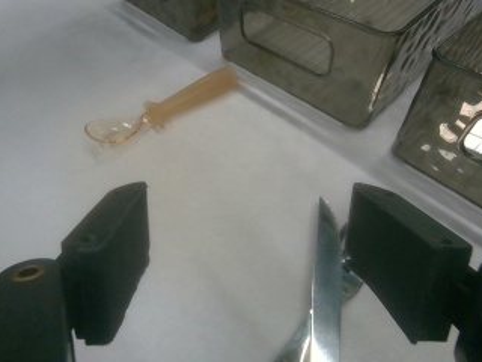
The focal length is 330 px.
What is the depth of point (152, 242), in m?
0.203
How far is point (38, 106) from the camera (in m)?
0.291
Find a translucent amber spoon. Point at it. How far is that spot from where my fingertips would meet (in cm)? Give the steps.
Where the fingertips would meet: at (243, 206), depth: about 11.2 cm
Translucent amber spoon: at (110, 131), depth: about 26.2 cm
Ahead = object depth - fingertip depth = 26.2 - 11.2 = 15.0 cm
Right of the fingertips: about -9.5 cm
Down from the fingertips: about -4.9 cm
Straight-line distance = sqrt(ahead^2 + right^2 + down^2) = sqrt(15.0^2 + (-9.5)^2 + (-4.9)^2) = 18.4 cm
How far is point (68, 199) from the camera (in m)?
0.228
